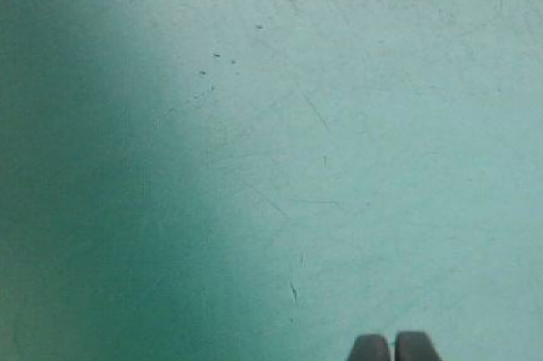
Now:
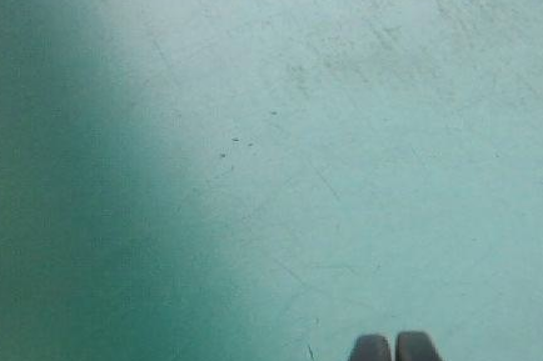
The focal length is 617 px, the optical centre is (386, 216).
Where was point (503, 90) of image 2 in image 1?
[510, 15]
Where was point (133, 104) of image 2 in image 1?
[105, 8]
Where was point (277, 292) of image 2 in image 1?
[260, 227]
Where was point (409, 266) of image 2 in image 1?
[400, 205]
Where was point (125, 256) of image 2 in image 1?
[98, 179]
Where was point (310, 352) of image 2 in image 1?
[294, 291]
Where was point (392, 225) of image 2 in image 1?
[383, 160]
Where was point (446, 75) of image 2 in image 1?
out of view
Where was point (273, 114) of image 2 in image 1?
[259, 28]
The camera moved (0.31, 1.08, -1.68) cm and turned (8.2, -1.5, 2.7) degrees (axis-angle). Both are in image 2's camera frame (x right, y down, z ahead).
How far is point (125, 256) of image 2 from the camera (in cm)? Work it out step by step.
Same point in image 1: (98, 179)
Lens distortion: small
With the camera's turn undone = (98, 179) rotated by (-8.2, 1.5, -2.7) degrees = (117, 280)
Disparity in y = 280 − 256 = 24 px
Pixels from centre = 280 − 216 = 64 px
Depth = (focal length × move down − pixels from centre × move ahead) / disparity = (617 × 1.08 − 64 × (-1.68)) / 24 = (666.36 − (-107.52)) / 24 = 773.88 / 24 = 32.2 cm
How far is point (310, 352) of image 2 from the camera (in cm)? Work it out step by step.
Same point in image 1: (294, 291)
Lens distortion: small
With the camera's turn undone = (294, 291) rotated by (-8.2, 1.5, -2.7) degrees = (314, 386)
Disparity in y = 386 − 352 = 34 px
Pixels from centre = 386 − 216 = 170 px
Depth = (focal length × move down − pixels from centre × move ahead) / disparity = (617 × 1.08 − 170 × (-1.68)) / 34 = (666.36 − (-285.6)) / 34 = 951.96 / 34 = 28.0 cm
